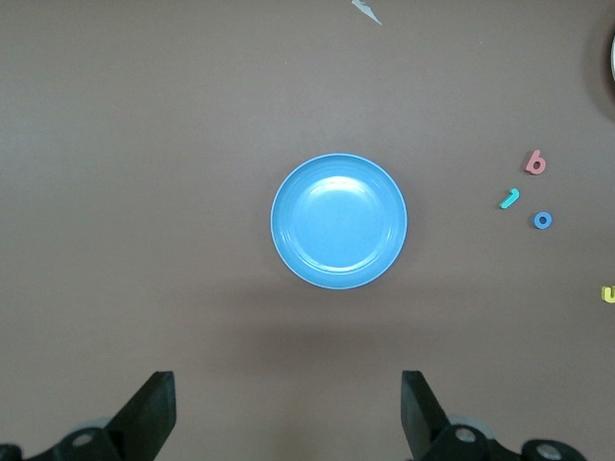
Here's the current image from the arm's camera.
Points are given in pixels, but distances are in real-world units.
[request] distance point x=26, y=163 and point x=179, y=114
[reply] Around 10 inches.
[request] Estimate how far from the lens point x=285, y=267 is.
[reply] Around 23 inches.
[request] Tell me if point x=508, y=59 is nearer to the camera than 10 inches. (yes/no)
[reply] No.
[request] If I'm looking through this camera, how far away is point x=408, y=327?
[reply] Around 23 inches.
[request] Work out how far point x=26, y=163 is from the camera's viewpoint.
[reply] Around 24 inches.
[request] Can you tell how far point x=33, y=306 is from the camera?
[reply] Around 25 inches.
